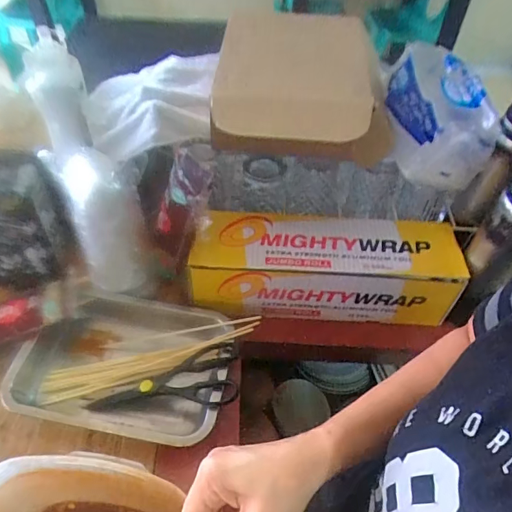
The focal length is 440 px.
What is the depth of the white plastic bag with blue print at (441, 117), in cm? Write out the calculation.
Edge pixels: (441, 47), (442, 190)
True size ~ 19.9 cm
Size in the image = sqrt((442 - 441)**2 + (190 - 47)**2) = 143 px
Depth = focal length * true size / size in the image = 440 * 19.9 / 143 = 61.2 cm
